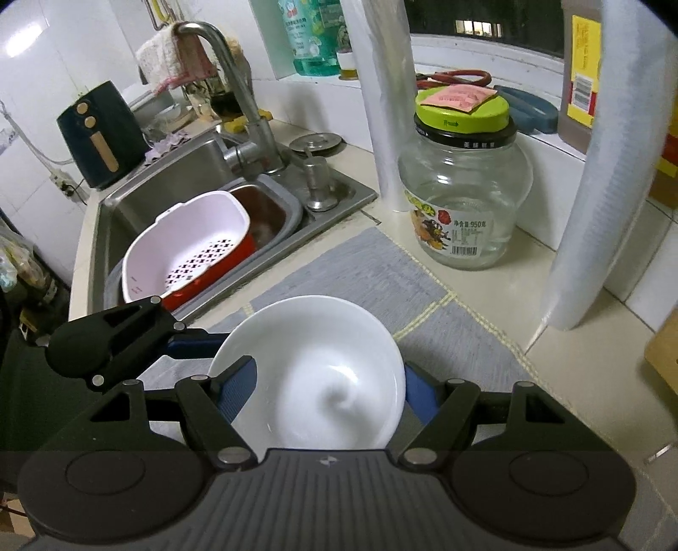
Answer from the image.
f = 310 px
distance from camera to the spot at (391,273)? Measure in meters. Return JSON. Answer: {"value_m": 0.292}
Guess how far the spot at (291,262) is from the lens. Measure in meters. Return JSON. Answer: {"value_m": 0.335}
What's the depth of the spot at (97,235) in this frame? Measure in meters. Return JSON. Answer: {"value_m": 0.554}
Looking at this photo, is the spot at (587,305) farther from the camera than the spot at (168,97)? Return JSON. Answer: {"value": false}
